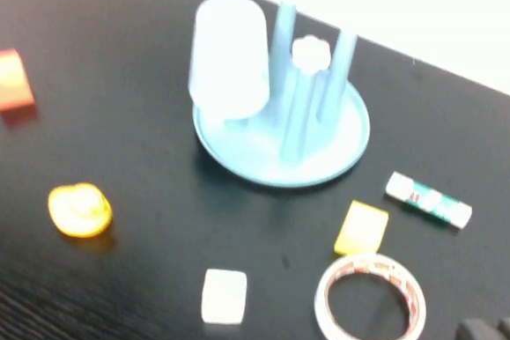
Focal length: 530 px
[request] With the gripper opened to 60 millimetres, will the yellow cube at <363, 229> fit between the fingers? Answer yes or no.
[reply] yes
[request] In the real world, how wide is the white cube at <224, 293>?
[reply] around 35 millimetres
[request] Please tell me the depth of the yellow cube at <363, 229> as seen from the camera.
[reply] around 479 millimetres
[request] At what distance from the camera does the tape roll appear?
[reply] around 485 millimetres
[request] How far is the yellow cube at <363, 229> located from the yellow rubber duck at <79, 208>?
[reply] around 250 millimetres
